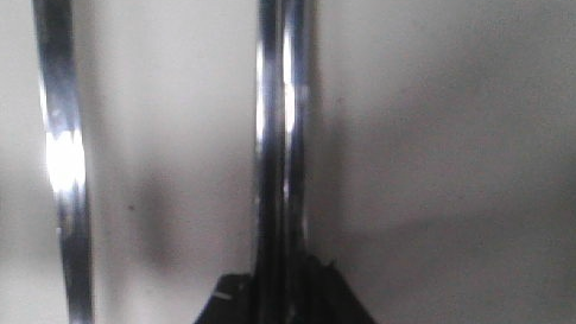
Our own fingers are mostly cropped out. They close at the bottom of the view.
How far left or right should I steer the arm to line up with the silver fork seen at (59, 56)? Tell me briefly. Approximately 1.7 inches left.
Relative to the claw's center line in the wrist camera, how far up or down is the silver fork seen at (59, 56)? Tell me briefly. The silver fork seen at (59, 56) is 2.0 inches up.
